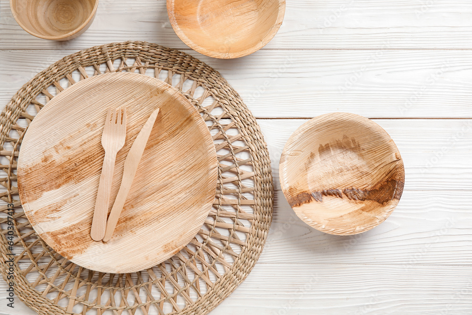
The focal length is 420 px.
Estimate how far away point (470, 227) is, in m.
0.556
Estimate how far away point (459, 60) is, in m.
0.573
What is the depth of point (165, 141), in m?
0.498
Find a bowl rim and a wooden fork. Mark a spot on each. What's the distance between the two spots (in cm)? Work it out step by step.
Bowl rim: pixel (339, 118), depth ≈ 50.8 cm
Wooden fork: pixel (108, 168), depth ≈ 48.5 cm
Gap across the image ≈ 28.1 cm
Depth gap = 50.8 − 48.5 = 2.3 cm
Straight-line distance = √(gap across the image² + depth gap²) = √(28.1² + 2.3²) = 28.2 cm
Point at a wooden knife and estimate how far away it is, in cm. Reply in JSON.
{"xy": [129, 174], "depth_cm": 48.3}
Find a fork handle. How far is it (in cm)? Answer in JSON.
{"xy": [103, 197], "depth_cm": 48.1}
